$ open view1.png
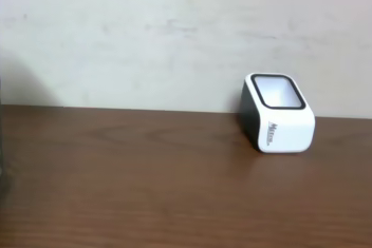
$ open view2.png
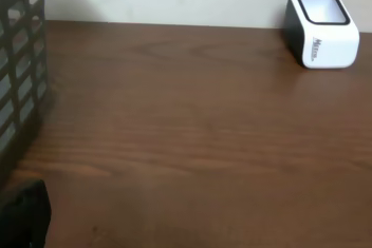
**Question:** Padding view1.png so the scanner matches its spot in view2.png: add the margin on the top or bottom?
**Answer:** bottom

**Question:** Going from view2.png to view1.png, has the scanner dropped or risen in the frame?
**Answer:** dropped

